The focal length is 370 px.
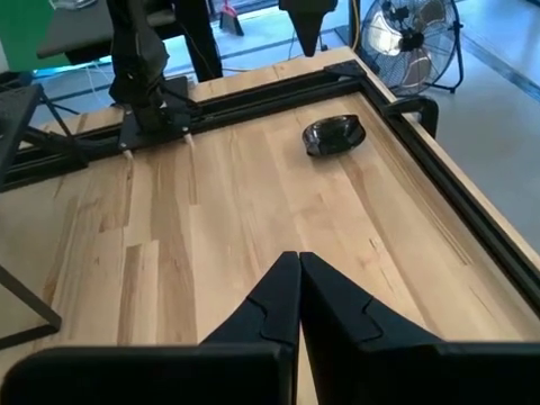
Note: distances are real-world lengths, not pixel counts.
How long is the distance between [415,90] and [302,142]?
5.764 ft

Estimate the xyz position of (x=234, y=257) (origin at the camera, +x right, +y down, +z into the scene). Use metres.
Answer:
(-0.043, 0.066, 0.440)

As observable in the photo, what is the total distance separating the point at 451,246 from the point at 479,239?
0.032 m

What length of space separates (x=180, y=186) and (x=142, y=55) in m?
0.198

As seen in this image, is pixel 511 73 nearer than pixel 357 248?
No

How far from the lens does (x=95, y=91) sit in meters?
2.727

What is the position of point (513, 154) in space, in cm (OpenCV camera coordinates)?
(113.2, -22.2, 169.1)

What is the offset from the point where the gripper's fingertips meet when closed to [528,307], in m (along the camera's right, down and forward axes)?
(0.233, 0.080, 0.232)

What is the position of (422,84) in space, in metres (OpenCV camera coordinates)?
(0.851, -0.657, 2.036)

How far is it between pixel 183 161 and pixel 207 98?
0.597 feet

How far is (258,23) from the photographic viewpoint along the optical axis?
10.710ft

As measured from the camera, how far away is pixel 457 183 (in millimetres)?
443

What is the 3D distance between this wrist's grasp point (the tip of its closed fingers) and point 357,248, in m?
0.326

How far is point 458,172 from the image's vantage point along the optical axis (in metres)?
0.457

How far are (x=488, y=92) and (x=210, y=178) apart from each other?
2.101 m

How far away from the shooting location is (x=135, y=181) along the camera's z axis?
1.882 ft

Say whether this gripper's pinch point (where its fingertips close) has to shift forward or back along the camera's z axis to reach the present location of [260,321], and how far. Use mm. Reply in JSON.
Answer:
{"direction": "back", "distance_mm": 45}

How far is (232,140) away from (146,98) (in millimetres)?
150

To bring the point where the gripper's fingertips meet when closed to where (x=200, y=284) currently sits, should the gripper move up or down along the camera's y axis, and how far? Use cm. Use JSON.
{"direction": "down", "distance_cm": 7.6}

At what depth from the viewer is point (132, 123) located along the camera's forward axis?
654 mm

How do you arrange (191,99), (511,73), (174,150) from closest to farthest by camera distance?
(174,150) → (191,99) → (511,73)

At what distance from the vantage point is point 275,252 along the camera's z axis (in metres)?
0.435

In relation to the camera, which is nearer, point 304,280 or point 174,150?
point 304,280

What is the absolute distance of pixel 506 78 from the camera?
7.006ft

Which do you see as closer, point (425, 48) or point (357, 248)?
point (357, 248)

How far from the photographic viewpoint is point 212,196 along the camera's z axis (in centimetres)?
52.2

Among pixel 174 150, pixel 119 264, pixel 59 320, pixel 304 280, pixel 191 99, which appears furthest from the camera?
pixel 191 99
